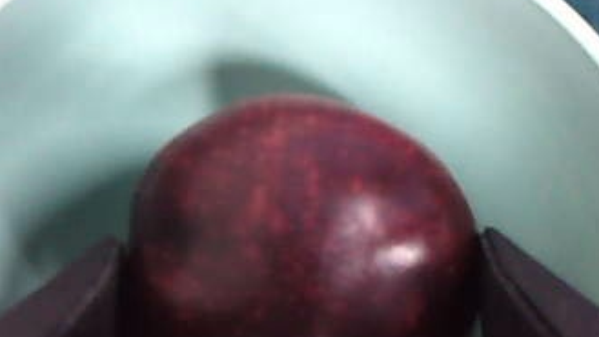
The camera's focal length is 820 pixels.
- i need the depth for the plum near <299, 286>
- ~107 mm.
